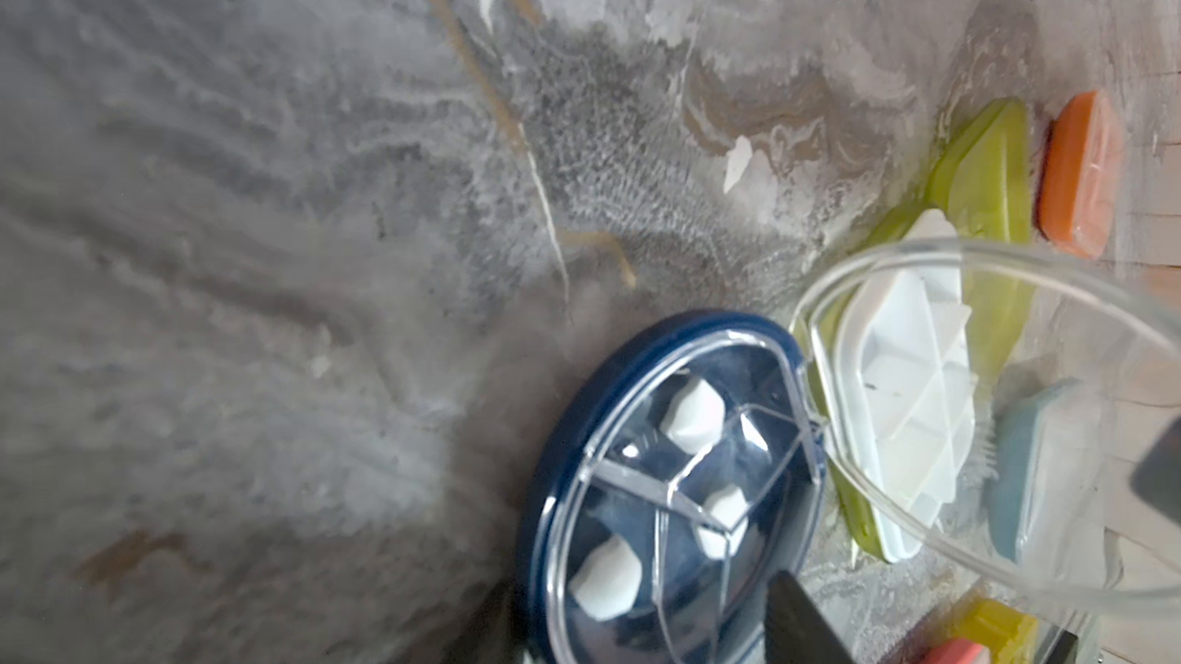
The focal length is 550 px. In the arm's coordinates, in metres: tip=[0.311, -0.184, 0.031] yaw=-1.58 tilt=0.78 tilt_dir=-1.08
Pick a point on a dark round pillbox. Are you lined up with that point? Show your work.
Dark round pillbox: pixel (663, 532)
Spot straight below the gripper: (624, 582)
Error right in the image ≈ 0.010 m
Error up in the image ≈ 0.005 m
Image right, in the arm's axes = (cos(yaw), sin(yaw)) = (cos(-1.58), sin(-1.58)) = (-0.009, -1.000)
Image up, in the arm's axes = (-sin(yaw), cos(yaw)) = (1.000, -0.009)
Move = error right × image right + error up × image up = 0.010 × (-0.009, -1.000) + 0.005 × (1.000, -0.009) = (0.005, -0.010) m
Target = tip + move = (0.311, -0.184) + (0.005, -0.010) = (0.316, -0.194) m
Distance to move = √(0.005² + (-0.010)²) = 0.011 m
Lined up (within 0.02 m)? 0.011 < 0.02, so yes
